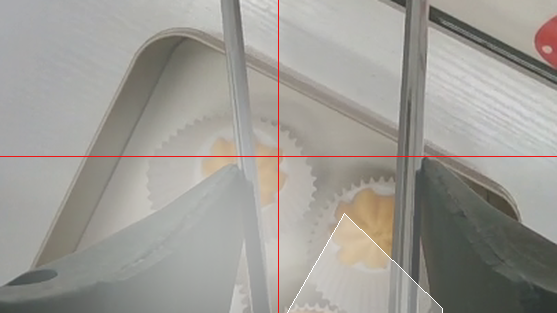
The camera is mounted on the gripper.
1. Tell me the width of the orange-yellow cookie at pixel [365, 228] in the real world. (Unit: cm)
3.2 cm
